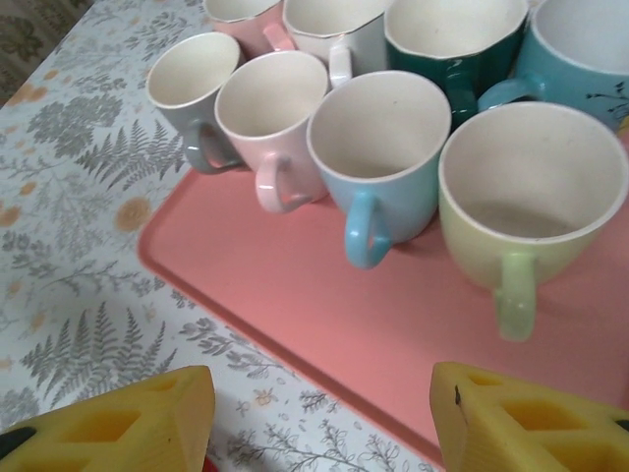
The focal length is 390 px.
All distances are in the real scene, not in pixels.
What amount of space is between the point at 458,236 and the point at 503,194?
0.056 meters

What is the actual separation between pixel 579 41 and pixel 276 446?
320 millimetres

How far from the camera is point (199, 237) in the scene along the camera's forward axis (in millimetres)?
348

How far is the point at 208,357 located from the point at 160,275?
0.088 meters

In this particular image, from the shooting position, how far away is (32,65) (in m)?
0.647

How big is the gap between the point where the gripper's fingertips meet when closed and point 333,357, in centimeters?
18.2

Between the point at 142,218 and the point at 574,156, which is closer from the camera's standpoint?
the point at 574,156

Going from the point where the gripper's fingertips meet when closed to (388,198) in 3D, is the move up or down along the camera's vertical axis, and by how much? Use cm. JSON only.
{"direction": "up", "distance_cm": 5.6}

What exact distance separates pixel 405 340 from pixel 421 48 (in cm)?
19.8

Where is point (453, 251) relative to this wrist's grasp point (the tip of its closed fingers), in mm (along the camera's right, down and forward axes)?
(79, -27, 131)

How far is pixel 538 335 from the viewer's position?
0.786 ft

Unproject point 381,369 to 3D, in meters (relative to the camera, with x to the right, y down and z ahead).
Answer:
(0.043, 0.089, 0.256)

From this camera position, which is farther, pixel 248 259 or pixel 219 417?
pixel 248 259

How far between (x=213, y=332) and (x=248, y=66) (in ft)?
0.668

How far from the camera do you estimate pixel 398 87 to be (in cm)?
23.4

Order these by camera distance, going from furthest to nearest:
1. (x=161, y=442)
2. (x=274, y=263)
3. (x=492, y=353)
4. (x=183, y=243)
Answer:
(x=183, y=243), (x=274, y=263), (x=492, y=353), (x=161, y=442)

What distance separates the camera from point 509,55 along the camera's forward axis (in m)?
0.219

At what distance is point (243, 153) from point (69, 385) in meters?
0.245

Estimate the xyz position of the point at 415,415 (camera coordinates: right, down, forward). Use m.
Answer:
(0.061, 0.112, 0.239)

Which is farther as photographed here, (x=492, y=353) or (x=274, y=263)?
(x=274, y=263)

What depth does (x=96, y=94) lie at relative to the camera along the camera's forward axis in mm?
509

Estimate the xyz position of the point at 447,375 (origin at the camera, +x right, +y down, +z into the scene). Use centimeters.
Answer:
(2.8, 3.0, 8.3)

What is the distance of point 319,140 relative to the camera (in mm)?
234

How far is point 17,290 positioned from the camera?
1.255ft

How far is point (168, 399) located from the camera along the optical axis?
0.073 metres

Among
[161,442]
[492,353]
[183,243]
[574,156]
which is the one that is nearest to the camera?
[161,442]

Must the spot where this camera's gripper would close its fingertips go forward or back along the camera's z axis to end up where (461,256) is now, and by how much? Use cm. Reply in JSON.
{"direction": "forward", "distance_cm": 12.4}
